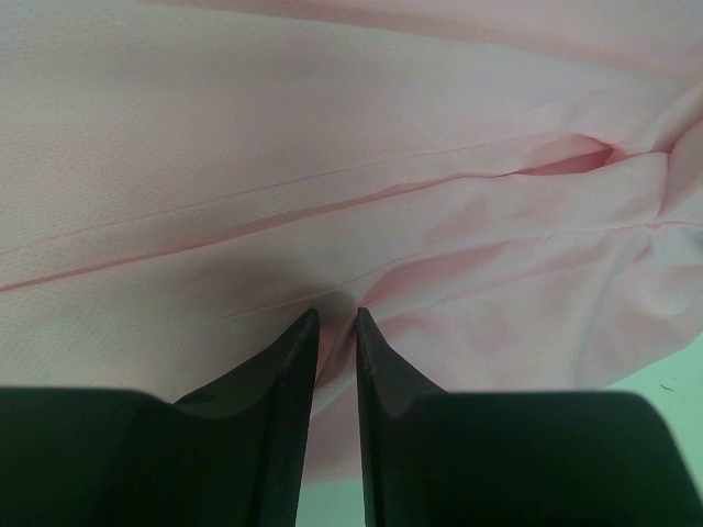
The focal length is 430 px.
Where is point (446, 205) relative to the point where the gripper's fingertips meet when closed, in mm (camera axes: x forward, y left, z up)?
(1, -39, 38)

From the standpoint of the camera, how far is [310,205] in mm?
134

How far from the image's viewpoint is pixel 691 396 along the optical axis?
0.928 ft

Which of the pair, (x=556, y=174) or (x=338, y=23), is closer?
(x=338, y=23)

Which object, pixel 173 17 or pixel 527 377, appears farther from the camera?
pixel 527 377

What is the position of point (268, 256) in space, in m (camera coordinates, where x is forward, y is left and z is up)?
(0.133, 0.025, 0.003)

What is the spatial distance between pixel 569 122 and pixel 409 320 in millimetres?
96

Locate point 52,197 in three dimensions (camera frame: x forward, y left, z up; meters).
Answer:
(0.108, 0.076, 0.018)

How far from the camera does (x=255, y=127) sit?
121 millimetres

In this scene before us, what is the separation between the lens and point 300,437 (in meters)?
0.100

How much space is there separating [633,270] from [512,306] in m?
0.079

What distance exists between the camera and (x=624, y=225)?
7.59 inches

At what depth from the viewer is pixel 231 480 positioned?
0.182 feet

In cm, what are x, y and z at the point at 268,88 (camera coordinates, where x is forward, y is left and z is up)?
(11.9, 2.3, 5.0)

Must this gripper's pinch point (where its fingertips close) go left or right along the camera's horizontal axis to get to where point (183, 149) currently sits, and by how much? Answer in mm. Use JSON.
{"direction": "left", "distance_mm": 39}

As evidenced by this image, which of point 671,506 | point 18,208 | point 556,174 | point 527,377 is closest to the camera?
point 671,506

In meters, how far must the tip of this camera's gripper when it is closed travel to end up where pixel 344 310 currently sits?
0.004

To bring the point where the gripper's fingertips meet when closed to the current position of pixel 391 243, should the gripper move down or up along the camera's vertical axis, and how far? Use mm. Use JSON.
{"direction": "up", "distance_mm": 25}

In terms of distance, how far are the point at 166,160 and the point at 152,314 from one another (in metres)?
0.044

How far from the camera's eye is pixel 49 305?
11.3cm

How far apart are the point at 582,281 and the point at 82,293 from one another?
19.3cm

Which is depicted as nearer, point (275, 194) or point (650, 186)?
point (275, 194)

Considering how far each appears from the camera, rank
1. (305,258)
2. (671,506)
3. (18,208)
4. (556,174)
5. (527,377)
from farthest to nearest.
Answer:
(527,377) → (556,174) → (305,258) → (18,208) → (671,506)

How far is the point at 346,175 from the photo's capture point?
13.6cm

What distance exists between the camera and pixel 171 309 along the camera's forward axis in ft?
0.415

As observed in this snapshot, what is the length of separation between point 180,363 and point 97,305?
1.21 inches

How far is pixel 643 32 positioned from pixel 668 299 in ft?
0.460
